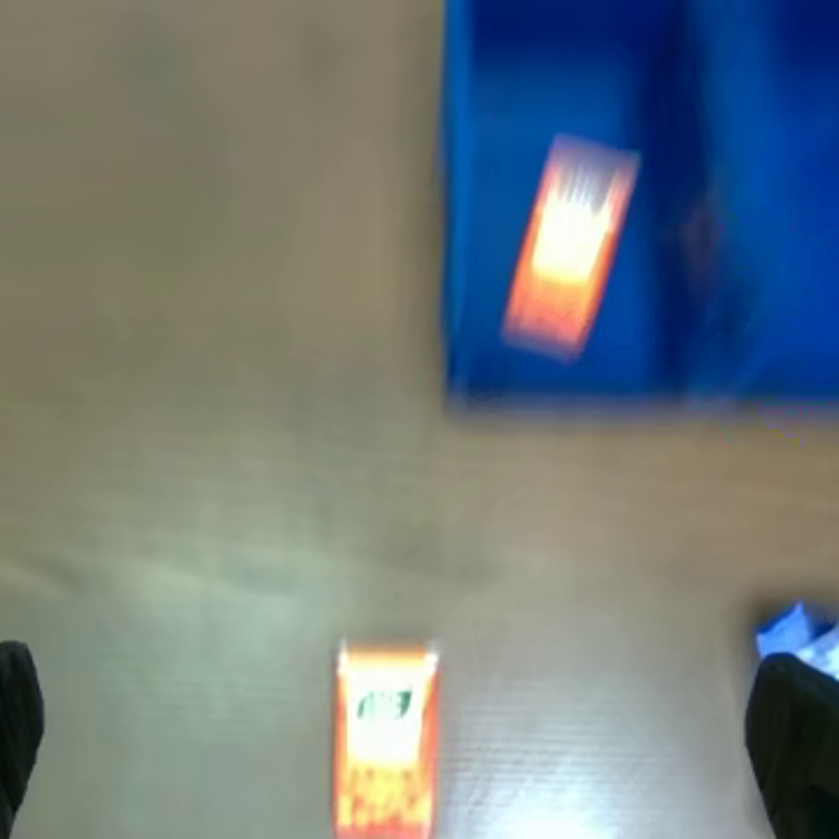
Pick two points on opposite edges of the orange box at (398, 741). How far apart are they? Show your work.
Real size ≈ 3.7 cm
Edges: (337, 740), (437, 743)
Size in pixels = √((437 − 337)² + (743 − 740)²) = 100 px
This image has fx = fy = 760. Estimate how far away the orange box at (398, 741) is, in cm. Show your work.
Distance from the camera = focal length × real size / size in pixels = 760 × 3.7 / 100 = 28.1 cm
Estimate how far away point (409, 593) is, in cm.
29.4
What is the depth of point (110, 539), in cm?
30.2
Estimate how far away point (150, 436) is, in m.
0.31
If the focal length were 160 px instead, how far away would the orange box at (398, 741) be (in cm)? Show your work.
Distance from the camera = focal length × real size / size in pixels = 160 × 3.7 / 100 = 5.9 cm
